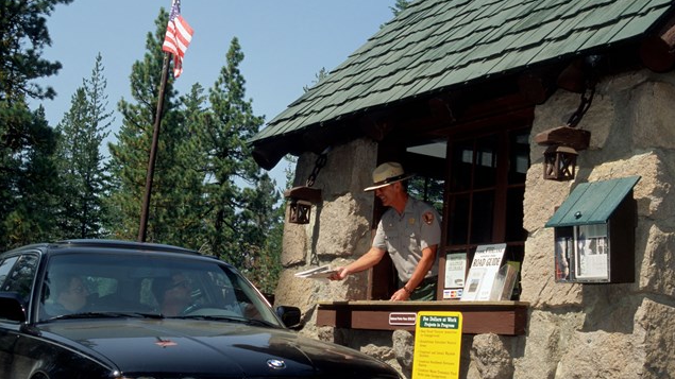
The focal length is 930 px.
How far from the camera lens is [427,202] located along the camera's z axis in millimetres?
8063

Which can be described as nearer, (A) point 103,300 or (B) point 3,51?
(A) point 103,300

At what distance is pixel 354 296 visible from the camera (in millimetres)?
7969

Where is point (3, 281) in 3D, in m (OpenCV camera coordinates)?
(-1.94, 0.54, 5.42)

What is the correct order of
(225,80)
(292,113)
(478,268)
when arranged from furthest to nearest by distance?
1. (225,80)
2. (292,113)
3. (478,268)

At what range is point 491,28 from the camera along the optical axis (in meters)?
7.30

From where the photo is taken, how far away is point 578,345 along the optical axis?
5.49 metres

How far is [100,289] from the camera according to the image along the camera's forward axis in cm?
485

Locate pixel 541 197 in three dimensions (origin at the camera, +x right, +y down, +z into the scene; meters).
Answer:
(1.32, 0.06, 6.06)

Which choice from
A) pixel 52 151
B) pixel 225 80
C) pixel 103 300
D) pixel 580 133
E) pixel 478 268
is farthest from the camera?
pixel 225 80

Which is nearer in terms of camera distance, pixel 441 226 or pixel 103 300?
pixel 103 300

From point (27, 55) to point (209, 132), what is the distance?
39.4ft

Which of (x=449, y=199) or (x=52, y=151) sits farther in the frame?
(x=52, y=151)

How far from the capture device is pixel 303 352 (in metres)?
4.12

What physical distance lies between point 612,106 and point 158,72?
3171cm

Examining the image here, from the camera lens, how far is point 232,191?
1507 inches

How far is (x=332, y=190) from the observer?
837 centimetres

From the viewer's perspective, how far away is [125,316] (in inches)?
183

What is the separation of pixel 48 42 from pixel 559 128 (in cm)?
2470

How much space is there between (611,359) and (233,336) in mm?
2259

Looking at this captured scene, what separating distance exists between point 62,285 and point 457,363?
2.83m

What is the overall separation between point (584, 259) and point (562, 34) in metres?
1.50

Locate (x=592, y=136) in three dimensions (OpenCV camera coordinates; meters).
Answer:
(1.58, -0.33, 5.78)
